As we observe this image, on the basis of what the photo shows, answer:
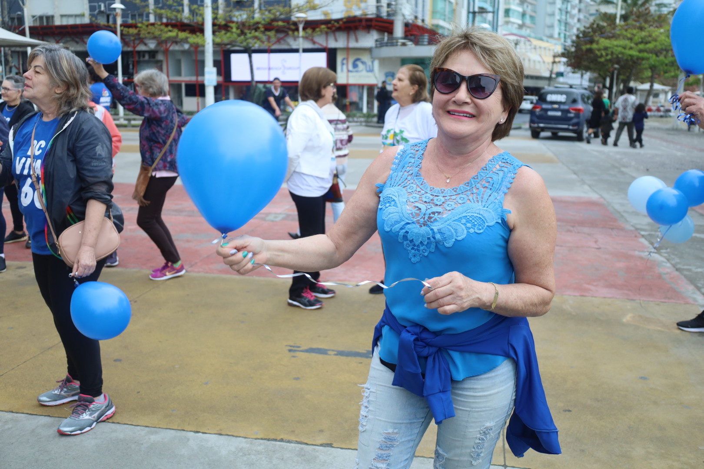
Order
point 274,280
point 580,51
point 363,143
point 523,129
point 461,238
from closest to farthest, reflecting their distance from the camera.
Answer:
1. point 461,238
2. point 274,280
3. point 363,143
4. point 523,129
5. point 580,51

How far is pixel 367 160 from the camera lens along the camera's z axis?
47.3 ft

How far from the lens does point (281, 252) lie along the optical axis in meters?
1.93

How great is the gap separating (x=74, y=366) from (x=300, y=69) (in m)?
33.1

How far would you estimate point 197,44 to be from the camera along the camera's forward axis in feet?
106

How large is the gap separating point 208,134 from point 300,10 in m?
32.1

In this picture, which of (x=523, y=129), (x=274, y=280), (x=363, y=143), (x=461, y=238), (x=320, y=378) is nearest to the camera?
(x=461, y=238)

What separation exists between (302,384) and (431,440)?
912 mm

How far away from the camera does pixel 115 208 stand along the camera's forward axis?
11.0ft

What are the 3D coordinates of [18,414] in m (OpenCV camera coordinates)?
(-1.81, 0.97, 3.21)

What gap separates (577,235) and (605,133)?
13629mm

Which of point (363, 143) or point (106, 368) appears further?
point (363, 143)

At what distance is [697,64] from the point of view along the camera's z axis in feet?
12.4

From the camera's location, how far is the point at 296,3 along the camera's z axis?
32906mm

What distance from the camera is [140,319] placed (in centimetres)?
460

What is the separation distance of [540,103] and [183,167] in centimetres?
2088

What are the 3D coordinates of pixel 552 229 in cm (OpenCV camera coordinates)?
(60, -2, 177)

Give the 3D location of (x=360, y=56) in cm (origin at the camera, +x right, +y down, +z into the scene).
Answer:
(48, -1016, 3381)

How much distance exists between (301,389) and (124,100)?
2.71 metres

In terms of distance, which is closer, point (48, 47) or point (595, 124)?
point (48, 47)

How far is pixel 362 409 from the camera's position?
1.93 m

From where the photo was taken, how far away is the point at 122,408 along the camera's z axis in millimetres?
3305

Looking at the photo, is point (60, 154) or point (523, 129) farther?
point (523, 129)
